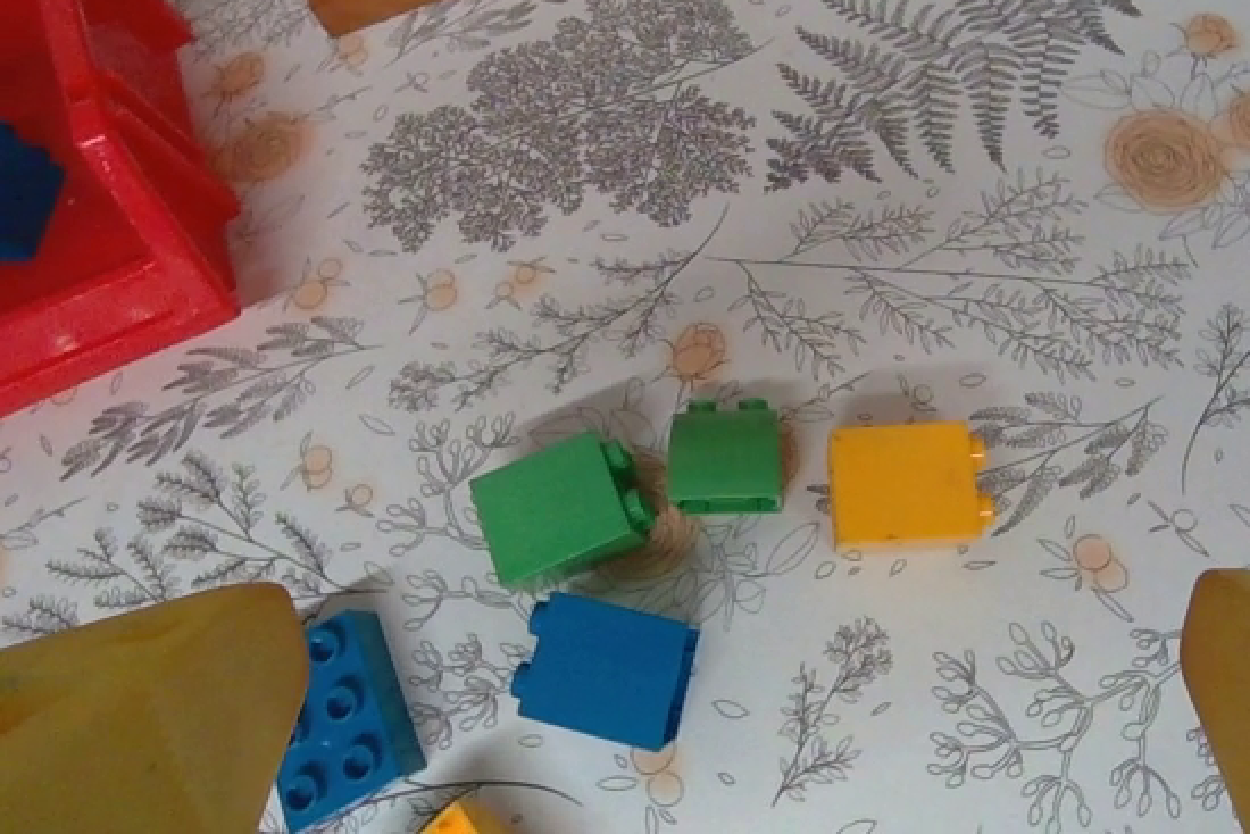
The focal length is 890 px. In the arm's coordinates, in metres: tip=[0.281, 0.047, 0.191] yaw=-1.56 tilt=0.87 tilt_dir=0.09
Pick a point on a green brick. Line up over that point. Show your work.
Green brick: pixel (557, 510)
Going straight down, the gripper lands at: (801, 666)
Offset right in the picture ≈ -0.064 m
Offset up in the picture ≈ 0.041 m
Picture right, in the arm's axes = (cos(yaw), sin(yaw)) = (cos(-1.56), sin(-1.56)) = (0.011, -1.000)
Picture up, in the arm's axes = (-sin(yaw), cos(yaw)) = (1.000, 0.011)
Move = offset right · picture right + offset up · picture up = -0.064 · (0.011, -1.000) + 0.041 · (1.000, 0.011) = (0.040, 0.064) m
New position = tip + move = (0.281, 0.047) + (0.040, 0.064) = (0.321, 0.111) m
Length of the move = √(0.040² + 0.064²) = 0.075 m
Lined up before the move (within 0.02 m)? 0.075 ≥ 0.02, so no
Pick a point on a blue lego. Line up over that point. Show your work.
Blue lego: pixel (607, 673)
Going straight down, the gripper lands at: (801, 666)
Offset right in the picture ≈ -0.049 m
Offset up in the picture ≈ -0.001 m
Picture right, in the arm's axes = (cos(yaw), sin(yaw)) = (cos(-1.56), sin(-1.56)) = (0.011, -1.000)
Picture up, in the arm's axes = (-sin(yaw), cos(yaw)) = (1.000, 0.011)
Move = offset right · picture right + offset up · picture up = -0.049 · (0.011, -1.000) + (-0.001) · (1.000, 0.011) = (-0.002, 0.049) m
New position = tip + move = (0.281, 0.047) + (-0.002, 0.049) = (0.279, 0.096) m
Length of the move = √((-0.002)² + 0.049²) = 0.049 m
Lined up before the move (within 0.02 m)? 0.049 ≥ 0.02, so no
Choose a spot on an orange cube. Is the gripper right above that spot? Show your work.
Orange cube: pixel (901, 480)
Going straight down, the gripper lands at: (801, 666)
Offset right in the picture ≈ 0.030 m
Offset up in the picture ≈ 0.046 m
Picture right, in the arm's axes = (cos(yaw), sin(yaw)) = (cos(-1.56), sin(-1.56)) = (0.011, -1.000)
Picture up, in the arm's axes = (-sin(yaw), cos(yaw)) = (1.000, 0.011)
Move = offset right · picture right + offset up · picture up = 0.030 · (0.011, -1.000) + 0.046 · (1.000, 0.011) = (0.046, -0.029) m
New position = tip + move = (0.281, 0.047) + (0.046, -0.029) = (0.327, 0.018) m
Length of the move = √(0.046² + (-0.029)²) = 0.054 m
Lined up (within 0.02 m)? 0.054 ≥ 0.02, so no
